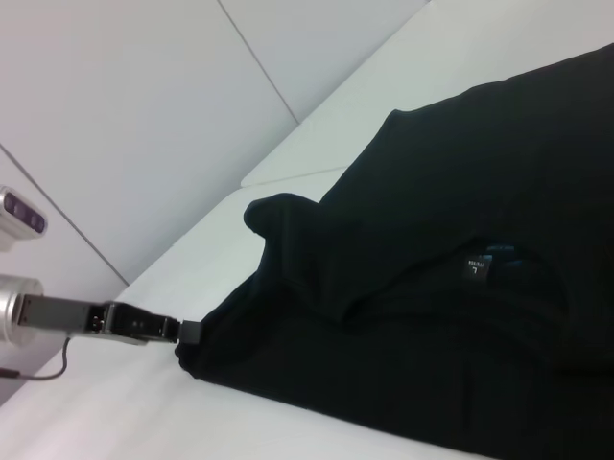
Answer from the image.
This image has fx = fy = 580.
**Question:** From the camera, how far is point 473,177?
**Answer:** 45.6 cm.

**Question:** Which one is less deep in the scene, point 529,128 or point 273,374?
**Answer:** Point 273,374.

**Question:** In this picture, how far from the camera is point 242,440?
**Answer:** 36.6 cm.

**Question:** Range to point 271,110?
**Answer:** 97.4 cm.

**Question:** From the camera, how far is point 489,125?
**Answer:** 51.4 cm.

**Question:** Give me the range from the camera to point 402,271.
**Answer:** 39.8 cm.

